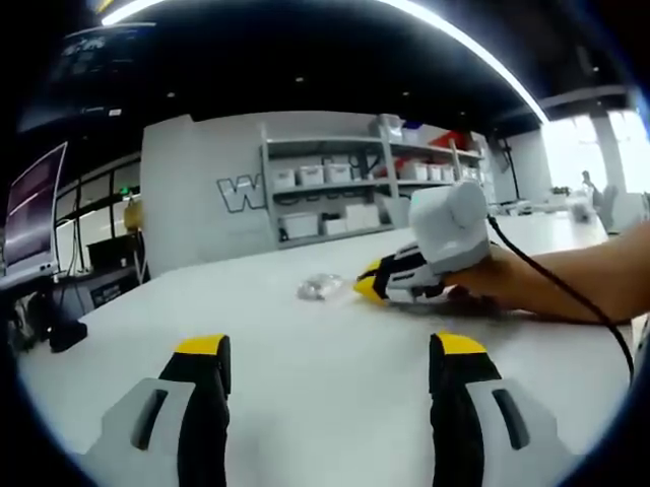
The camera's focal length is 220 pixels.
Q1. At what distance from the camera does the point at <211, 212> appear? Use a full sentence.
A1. Seen from the camera, the point at <211, 212> lies at a depth of 2.36 metres.

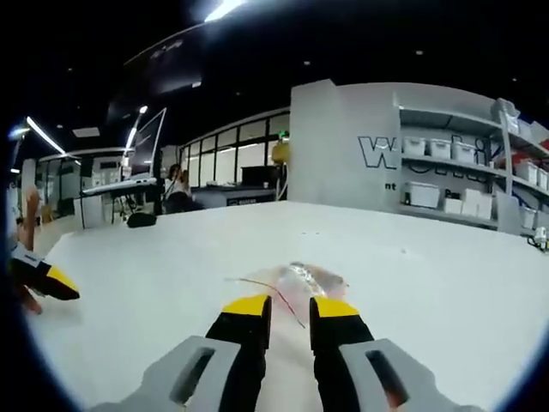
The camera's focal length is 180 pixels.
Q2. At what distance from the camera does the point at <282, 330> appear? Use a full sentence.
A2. Seen from the camera, the point at <282, 330> lies at a depth of 0.13 metres.

